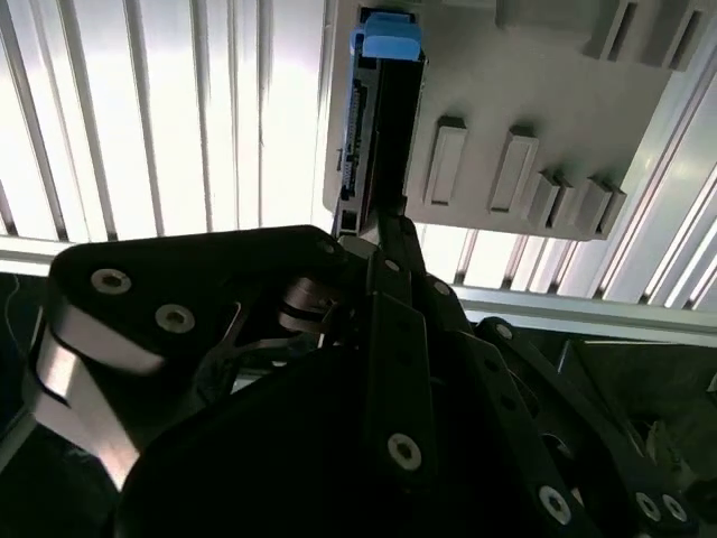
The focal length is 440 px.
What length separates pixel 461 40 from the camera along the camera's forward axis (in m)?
0.262

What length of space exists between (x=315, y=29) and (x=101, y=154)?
0.577 ft

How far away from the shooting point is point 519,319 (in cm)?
37.9

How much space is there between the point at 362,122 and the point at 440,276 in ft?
0.757

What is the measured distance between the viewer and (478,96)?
0.278m

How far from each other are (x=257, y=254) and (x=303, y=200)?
9.24 inches

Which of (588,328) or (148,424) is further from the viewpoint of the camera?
(588,328)

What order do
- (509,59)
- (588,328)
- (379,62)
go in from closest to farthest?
(379,62), (509,59), (588,328)

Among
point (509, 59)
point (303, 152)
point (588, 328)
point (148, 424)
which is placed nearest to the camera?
point (148, 424)

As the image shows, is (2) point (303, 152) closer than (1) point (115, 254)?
No

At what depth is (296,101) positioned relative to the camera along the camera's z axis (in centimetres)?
29.1

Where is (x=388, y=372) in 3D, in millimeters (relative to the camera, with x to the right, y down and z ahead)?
(5, 19, 78)

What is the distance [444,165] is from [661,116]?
14.5cm

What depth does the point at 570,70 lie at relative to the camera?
0.269 m

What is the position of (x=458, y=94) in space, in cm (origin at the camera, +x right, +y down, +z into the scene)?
(6.4, -10.8, 27.8)

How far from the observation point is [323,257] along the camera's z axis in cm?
11.0

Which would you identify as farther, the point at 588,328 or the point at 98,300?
the point at 588,328

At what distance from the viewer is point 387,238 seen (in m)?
0.140

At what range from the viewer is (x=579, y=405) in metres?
0.102

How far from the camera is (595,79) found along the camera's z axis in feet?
0.892

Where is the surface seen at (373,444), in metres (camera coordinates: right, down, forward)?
(0.002, 0.025, 0.063)

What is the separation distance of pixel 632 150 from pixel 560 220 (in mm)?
66

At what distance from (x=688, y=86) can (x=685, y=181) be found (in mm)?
66
